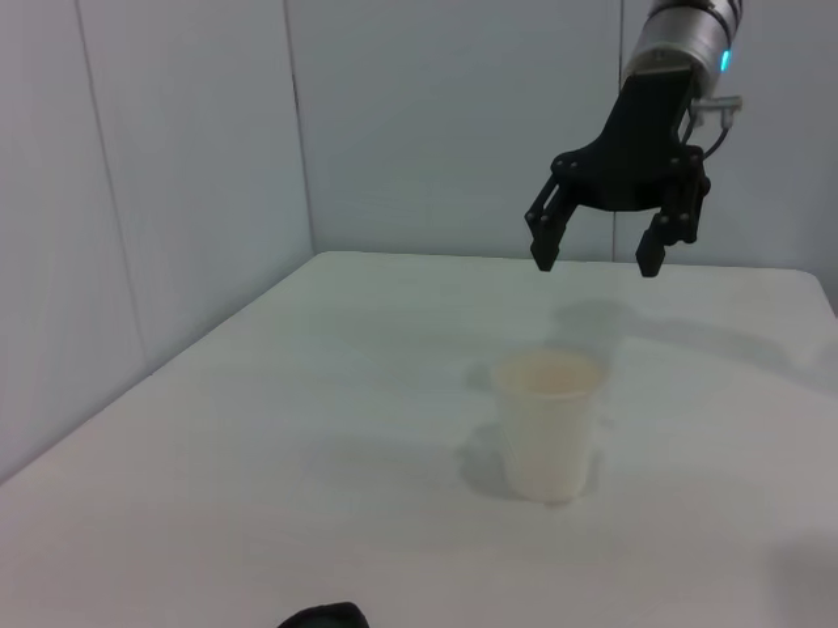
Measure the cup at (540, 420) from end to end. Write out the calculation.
True size ≈ 9.7 cm
Edges: (526, 496), (554, 349)
Size in pixels = √((554 − 526)² + (496 − 349)²) = 150 px
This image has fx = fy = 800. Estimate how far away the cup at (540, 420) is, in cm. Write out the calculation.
Distance = focal length × true size ÷ size in pixels = 800 × 9.7 ÷ 150 = 51.7 cm
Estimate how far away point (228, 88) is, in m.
0.806
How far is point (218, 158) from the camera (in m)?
0.797
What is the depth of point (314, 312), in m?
0.834
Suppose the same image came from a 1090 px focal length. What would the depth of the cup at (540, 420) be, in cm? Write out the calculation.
Distance = focal length × true size ÷ size in pixels = 1090 × 9.7 ÷ 150 = 70.5 cm
